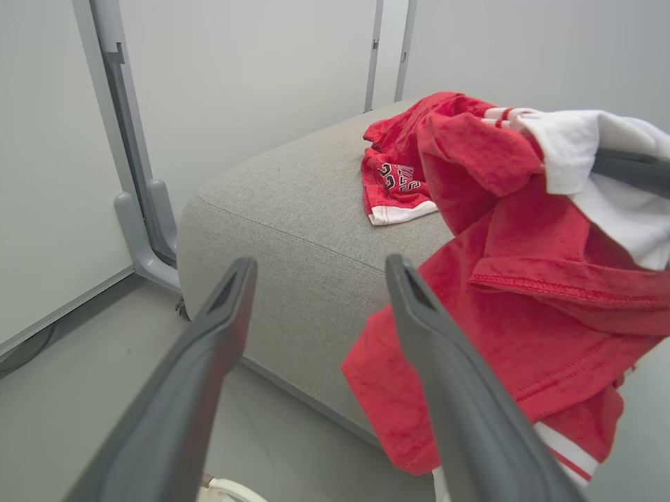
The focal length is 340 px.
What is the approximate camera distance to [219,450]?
1.680ft

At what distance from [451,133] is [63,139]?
0.64 metres

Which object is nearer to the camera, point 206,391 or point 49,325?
point 206,391

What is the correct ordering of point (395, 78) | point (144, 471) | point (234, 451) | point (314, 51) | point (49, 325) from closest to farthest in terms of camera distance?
point (144, 471), point (234, 451), point (49, 325), point (314, 51), point (395, 78)

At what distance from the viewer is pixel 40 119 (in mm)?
496

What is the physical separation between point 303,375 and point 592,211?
1.235 feet

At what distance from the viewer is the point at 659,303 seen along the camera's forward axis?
151mm

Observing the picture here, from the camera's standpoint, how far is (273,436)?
538 millimetres

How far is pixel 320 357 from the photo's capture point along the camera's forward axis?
1.336ft

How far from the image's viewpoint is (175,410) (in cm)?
6.3

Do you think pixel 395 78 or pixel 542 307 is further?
pixel 395 78

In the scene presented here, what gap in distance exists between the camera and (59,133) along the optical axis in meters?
0.53

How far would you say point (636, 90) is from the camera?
3.082 feet

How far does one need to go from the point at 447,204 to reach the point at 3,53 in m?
0.62

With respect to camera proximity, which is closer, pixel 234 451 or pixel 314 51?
pixel 234 451

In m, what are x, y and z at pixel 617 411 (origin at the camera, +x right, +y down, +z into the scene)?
(0.155, 0.089, 0.184)

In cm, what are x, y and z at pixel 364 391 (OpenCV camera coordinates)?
(2.2, 10.0, 24.5)

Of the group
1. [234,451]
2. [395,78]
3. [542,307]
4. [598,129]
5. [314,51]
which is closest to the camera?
[598,129]

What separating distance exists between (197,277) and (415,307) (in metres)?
0.46

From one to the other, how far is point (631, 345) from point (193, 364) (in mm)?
201

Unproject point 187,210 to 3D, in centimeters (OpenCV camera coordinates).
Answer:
(-21.0, -5.8, 48.1)

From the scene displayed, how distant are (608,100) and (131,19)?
4.110ft

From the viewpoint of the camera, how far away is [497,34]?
1.08m
